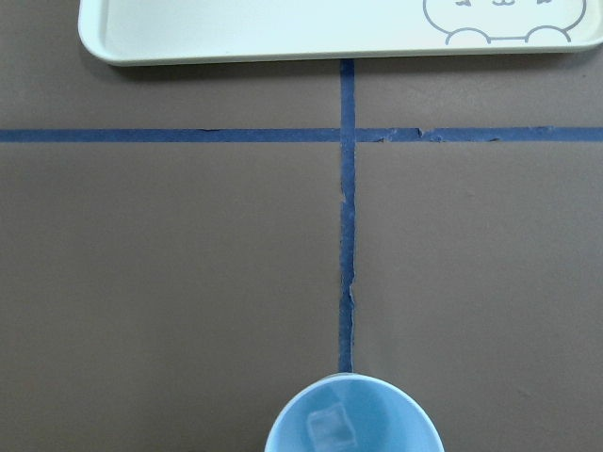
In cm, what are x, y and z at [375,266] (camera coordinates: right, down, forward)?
(4.7, 2.7, 28.1)

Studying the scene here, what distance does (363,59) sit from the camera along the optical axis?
0.31 m

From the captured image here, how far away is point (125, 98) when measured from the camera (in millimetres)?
314

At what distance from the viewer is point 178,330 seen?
11.07 inches

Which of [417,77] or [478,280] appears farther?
[417,77]

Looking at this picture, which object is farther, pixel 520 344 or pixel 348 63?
pixel 348 63

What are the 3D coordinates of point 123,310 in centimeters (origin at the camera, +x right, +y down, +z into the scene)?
(-11.7, 5.6, 28.6)

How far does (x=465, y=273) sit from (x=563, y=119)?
0.12 metres

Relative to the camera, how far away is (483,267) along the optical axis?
277 mm

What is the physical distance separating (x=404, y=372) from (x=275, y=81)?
213 mm

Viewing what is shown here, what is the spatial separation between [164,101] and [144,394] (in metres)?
0.20

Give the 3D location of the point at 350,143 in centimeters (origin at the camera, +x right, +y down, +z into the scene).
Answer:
(3.3, -5.5, 29.7)

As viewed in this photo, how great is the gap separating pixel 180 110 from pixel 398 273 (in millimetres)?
188

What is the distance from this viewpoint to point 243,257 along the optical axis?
28.7 cm

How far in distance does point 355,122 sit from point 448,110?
2.49 inches

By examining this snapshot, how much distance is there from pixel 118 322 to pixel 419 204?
0.695ft

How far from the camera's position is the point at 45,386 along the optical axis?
27.9 cm

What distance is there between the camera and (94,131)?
0.31 m

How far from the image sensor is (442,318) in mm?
272

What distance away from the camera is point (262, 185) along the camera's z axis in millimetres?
296

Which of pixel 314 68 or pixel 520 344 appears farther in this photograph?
pixel 314 68
